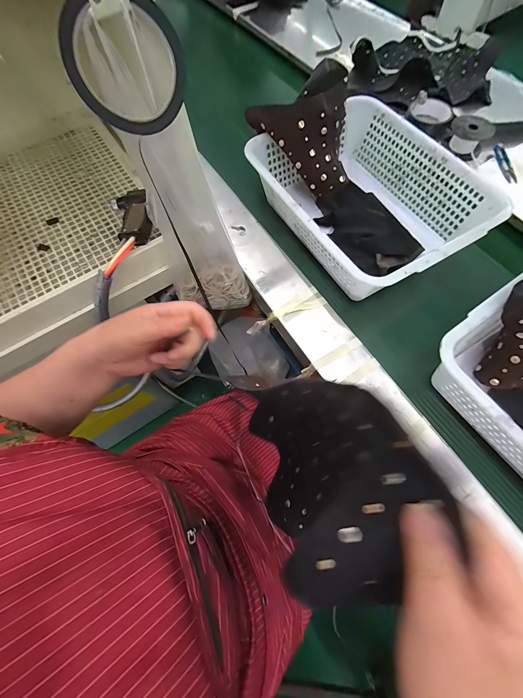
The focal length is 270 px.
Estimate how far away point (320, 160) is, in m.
0.474
